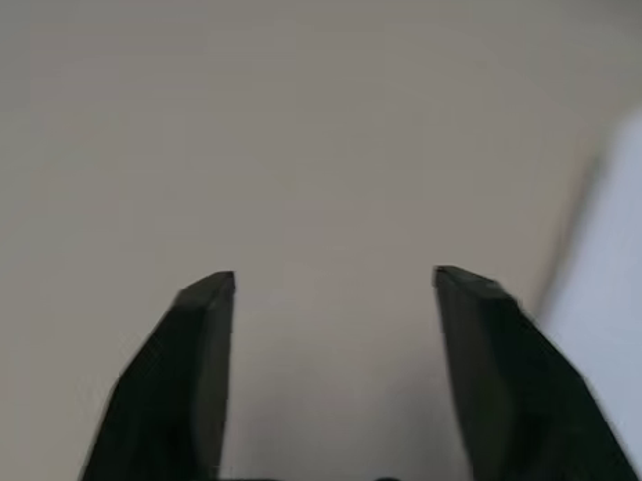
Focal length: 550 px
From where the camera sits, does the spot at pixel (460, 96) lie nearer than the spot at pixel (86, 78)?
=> yes
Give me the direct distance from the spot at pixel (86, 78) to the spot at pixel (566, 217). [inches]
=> 12.4
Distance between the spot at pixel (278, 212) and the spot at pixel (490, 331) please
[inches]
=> 6.6
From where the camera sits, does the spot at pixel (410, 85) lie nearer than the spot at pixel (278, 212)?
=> no
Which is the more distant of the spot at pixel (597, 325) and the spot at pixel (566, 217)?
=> spot at pixel (566, 217)
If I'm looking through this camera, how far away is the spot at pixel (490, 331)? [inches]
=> 3.8
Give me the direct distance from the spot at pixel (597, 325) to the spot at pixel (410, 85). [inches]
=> 6.3
